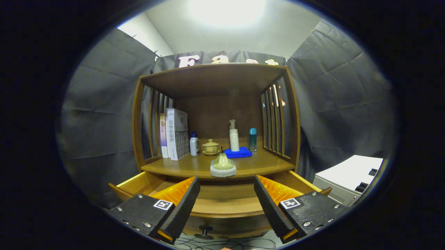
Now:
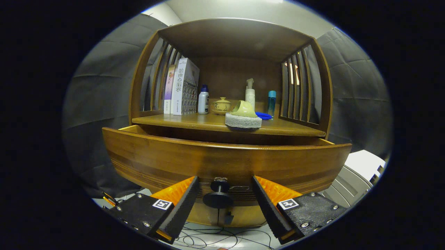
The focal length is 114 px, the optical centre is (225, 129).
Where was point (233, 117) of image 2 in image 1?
[215, 171]
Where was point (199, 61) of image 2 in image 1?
[186, 101]
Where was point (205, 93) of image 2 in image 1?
[195, 139]
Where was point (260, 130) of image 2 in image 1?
[236, 175]
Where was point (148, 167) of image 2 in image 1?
hidden
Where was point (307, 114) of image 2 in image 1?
[282, 146]
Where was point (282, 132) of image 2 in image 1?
[254, 174]
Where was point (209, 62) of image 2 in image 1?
[195, 103]
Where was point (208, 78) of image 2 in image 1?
[197, 119]
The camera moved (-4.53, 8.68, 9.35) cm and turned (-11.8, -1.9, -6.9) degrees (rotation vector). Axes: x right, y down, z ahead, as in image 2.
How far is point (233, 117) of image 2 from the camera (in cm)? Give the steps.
In image 1: (215, 171)
Lens distortion: too large to triangulate
Depth by eye ≈ 21.3 cm
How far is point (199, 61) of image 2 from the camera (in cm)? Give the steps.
In image 1: (186, 101)
Lens distortion: too large to triangulate
Depth by eye ≈ 50.0 cm
